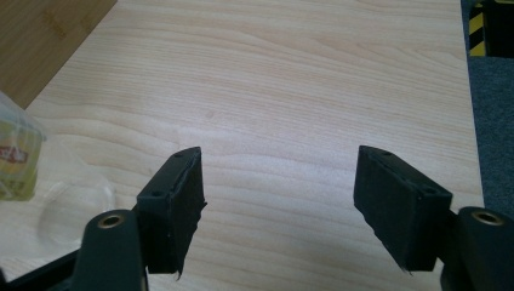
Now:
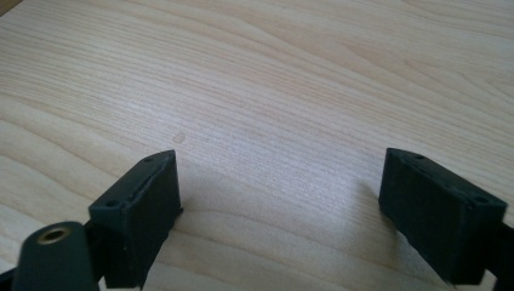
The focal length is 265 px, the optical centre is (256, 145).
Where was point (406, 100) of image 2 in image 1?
[358, 70]
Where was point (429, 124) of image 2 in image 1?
[374, 84]
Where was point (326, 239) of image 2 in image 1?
[309, 159]
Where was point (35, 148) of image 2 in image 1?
[120, 133]
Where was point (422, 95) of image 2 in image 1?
[369, 65]
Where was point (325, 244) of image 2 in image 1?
[309, 162]
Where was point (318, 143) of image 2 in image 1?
[300, 106]
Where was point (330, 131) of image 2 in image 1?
[307, 97]
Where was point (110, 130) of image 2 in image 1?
[165, 116]
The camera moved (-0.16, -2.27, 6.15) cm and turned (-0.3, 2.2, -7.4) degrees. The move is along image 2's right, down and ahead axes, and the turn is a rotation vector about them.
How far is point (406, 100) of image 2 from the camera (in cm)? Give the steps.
In image 1: (358, 70)
Lens distortion: small
Without the rotation = (358, 70) rotated by (0.3, -2.2, 7.4) degrees = (355, 83)
Disparity in x = 355 - 406 = -51 px
Pixels from centre = 355 - 256 = 99 px
Depth = (focal length * move right - pixels from centre * move ahead) / disparity = (265 * (-0.16) - 99 * 6.15) / (-51) = (-42.4 - 608.85) / (-51) = -651.25 / (-51) = 12.8 cm
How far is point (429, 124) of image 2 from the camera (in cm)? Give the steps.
In image 1: (374, 84)
Lens distortion: small
Without the rotation = (374, 84) rotated by (0.3, -2.2, 7.4) degrees = (369, 98)
Disparity in x = 369 - 429 = -60 px
Pixels from centre = 369 - 256 = 113 px
Depth = (focal length * move right - pixels from centre * move ahead) / disparity = (265 * (-0.16) - 113 * 6.15) / (-60) = (-42.4 - 694.95) / (-60) = -737.35 / (-60) = 12.3 cm
